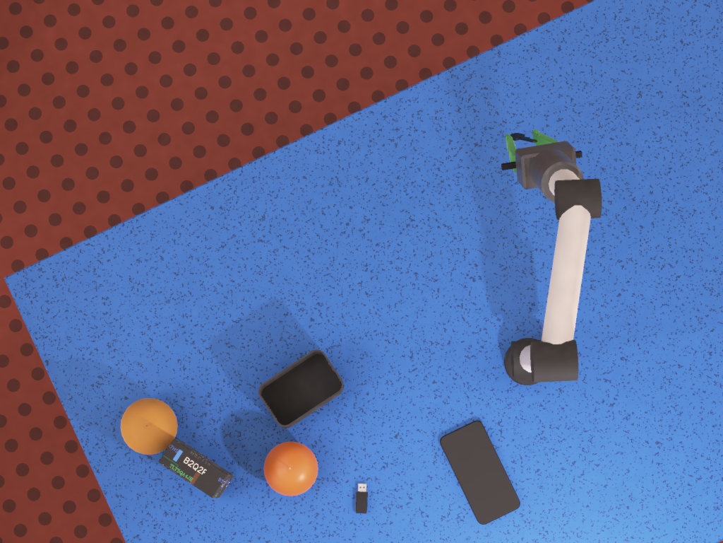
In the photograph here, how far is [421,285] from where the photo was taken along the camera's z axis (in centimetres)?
314.1

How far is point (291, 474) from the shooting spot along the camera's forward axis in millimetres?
3040

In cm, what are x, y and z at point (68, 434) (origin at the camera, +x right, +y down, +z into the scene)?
(-56.1, 31.2, 405.4)

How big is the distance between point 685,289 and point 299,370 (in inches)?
23.10

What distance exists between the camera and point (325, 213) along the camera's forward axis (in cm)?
315.2

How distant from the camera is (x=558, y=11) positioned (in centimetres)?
414.1

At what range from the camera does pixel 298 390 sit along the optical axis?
3.121 metres

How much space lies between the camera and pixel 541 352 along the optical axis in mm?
2686

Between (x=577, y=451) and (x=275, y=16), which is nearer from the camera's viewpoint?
(x=577, y=451)

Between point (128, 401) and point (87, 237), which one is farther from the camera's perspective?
point (87, 237)

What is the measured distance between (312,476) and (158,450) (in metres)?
0.226

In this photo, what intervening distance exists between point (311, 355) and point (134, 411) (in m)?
0.270

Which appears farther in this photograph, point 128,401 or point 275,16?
point 275,16

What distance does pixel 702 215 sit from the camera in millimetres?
3153

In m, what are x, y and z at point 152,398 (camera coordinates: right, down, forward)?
(-0.305, 0.185, 3.079)

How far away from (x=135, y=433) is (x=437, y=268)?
0.509 m

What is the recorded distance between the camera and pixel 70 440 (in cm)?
405.2
